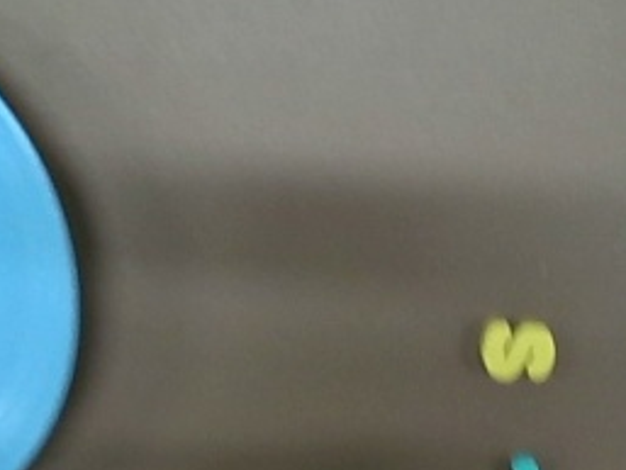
Give me the range from the camera to the surface at (383, 64).
=> 12.5 inches
How far from the surface at (529, 227) is the surface at (366, 412)?
=> 3.4 inches
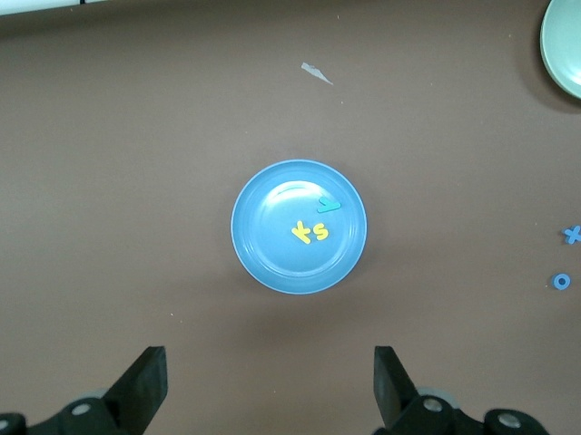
Give me the range from the camera to the surface at (340, 48).
=> 20.6 inches
How far from the surface at (527, 308) is the surface at (507, 14)?
=> 17.7 inches
